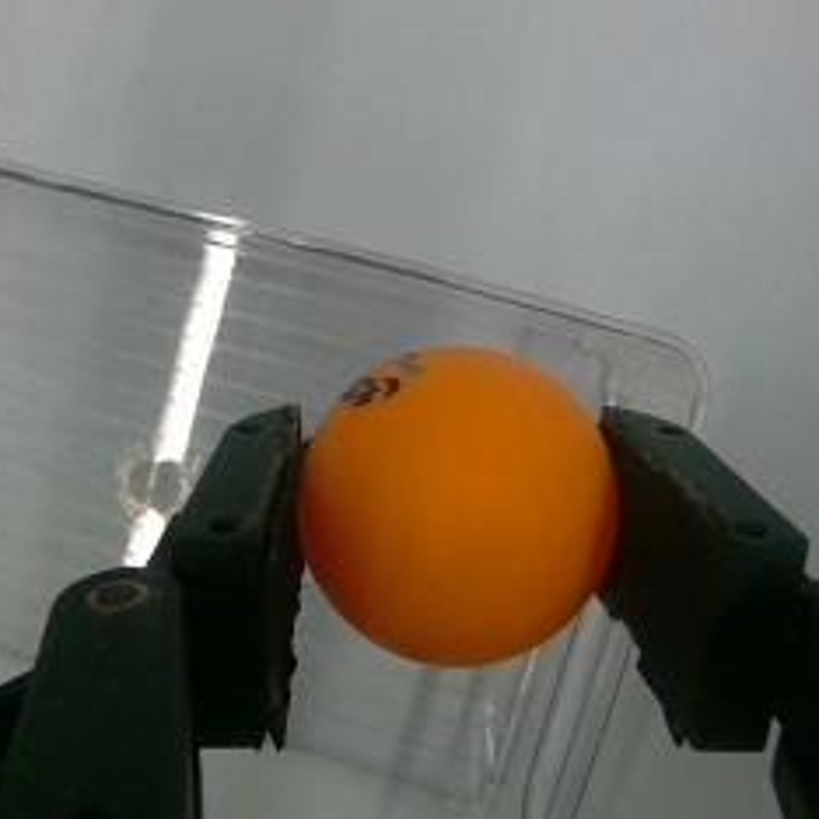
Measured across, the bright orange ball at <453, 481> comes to 34 mm.
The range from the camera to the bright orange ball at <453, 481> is 74 mm.
